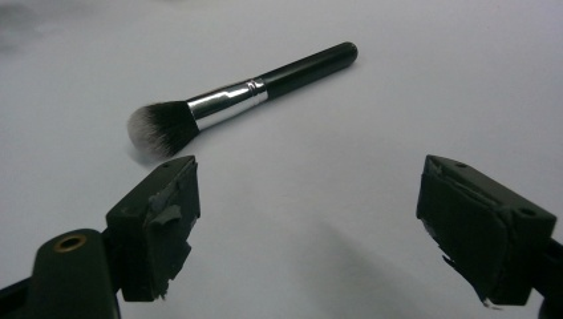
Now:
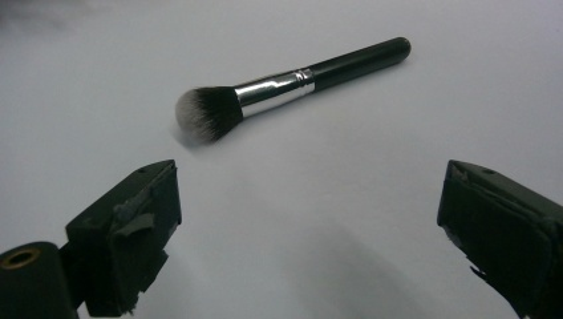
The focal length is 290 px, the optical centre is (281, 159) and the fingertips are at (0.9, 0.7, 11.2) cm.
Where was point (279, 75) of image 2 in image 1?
[231, 85]
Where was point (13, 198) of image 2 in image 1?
out of view
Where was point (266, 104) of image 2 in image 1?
[220, 115]
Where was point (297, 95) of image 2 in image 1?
[251, 104]
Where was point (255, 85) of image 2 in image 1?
[208, 98]
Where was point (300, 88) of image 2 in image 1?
[253, 97]
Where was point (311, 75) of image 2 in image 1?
[263, 83]
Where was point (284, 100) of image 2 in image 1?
[239, 110]
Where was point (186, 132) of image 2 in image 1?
[140, 149]
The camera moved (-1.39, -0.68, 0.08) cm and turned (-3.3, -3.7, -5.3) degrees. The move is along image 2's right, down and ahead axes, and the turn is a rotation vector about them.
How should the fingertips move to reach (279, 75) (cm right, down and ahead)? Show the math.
Same point in image 1: (231, 85)
Lens distortion: small
Corrected for the turn = (231, 85) rotated by (3.3, 3.7, 5.3) degrees = (257, 64)
Disparity in x = 257 - 279 = -22 px
Pixels from centre = 257 - 281 = -24 px
Depth = (focal length * move right - pixels from centre * move ahead) / disparity = (290 * (-1.39) - (-24) * 0.08) / (-22) = (-403.1 - (-1.92)) / (-22) = -401.18 / (-22) = 18.2 cm
Right of the camera = (x - centre x) * depth / focal length = (279 - 281) * 18.2 / 290 = -0.1 cm
Down from the camera = (y - centre y) * depth / focal length = (75 - 159) * 18.2 / 290 = -5.3 cm
From the fingertips = (right, down, depth) - fingertips = (-0.1, -5.3, 18.2) - (0.9, 0.7, 11.2) = (-1.0, -6.0, 7.0) cm
Between the fingers? no
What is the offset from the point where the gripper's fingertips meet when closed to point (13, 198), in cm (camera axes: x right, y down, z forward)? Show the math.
Same point in image 1: out of view, so can't triangulate
Depth by eye: about 16.8 cm
Right of the camera = (x - centre x) * depth / focal length = (13 - 281) * 16.8 / 290 = -15.5 cm
Down from the camera = (y - centre y) * depth / focal length = (198 - 159) * 16.8 / 290 = 2.3 cm
From the fingertips = (right, down, depth) - fingertips = (-15.5, 2.3, 16.8) - (0.9, 0.7, 11.2) = (-16.4, 1.6, 5.6) cm
Between the fingers? no
